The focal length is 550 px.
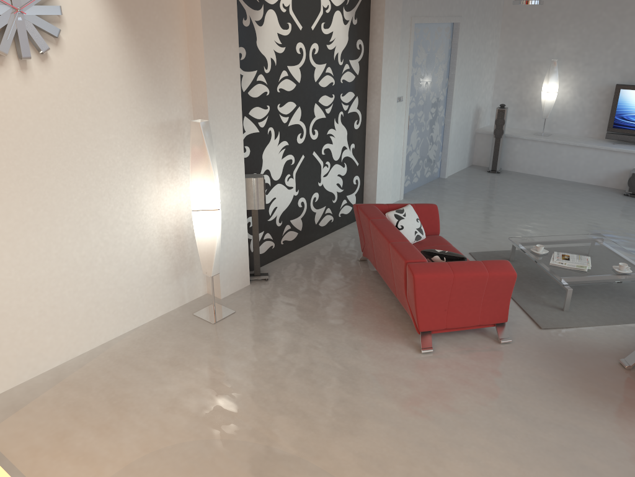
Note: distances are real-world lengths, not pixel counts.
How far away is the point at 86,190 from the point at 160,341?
4.57ft

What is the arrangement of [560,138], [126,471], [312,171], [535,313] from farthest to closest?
[560,138]
[312,171]
[535,313]
[126,471]

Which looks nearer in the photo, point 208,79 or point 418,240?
point 208,79

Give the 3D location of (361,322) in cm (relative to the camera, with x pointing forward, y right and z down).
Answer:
(499, 40, 76)

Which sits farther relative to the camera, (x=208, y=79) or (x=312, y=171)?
(x=312, y=171)

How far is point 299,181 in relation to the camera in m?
6.24

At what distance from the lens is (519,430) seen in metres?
3.70

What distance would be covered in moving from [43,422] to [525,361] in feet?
11.9

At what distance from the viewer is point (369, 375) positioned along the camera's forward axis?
4.25 meters

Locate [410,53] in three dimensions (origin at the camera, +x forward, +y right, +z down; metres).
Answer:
(7.48, 1.27, -2.51)

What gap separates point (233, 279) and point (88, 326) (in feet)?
4.74

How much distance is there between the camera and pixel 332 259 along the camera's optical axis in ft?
20.5

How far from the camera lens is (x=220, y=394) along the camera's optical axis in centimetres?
404

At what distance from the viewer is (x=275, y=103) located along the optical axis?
5.62m

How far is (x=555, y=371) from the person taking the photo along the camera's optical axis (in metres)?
4.31

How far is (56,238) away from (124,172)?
2.41 ft

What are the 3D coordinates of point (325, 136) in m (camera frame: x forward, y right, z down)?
(6.44, 0.10, -1.19)

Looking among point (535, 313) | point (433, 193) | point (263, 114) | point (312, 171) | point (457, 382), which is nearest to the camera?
point (457, 382)

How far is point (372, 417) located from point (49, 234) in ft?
8.80

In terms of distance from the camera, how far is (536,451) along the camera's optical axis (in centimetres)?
352

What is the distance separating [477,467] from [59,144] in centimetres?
356

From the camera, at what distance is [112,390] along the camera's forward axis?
160 inches

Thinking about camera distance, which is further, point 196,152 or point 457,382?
point 196,152
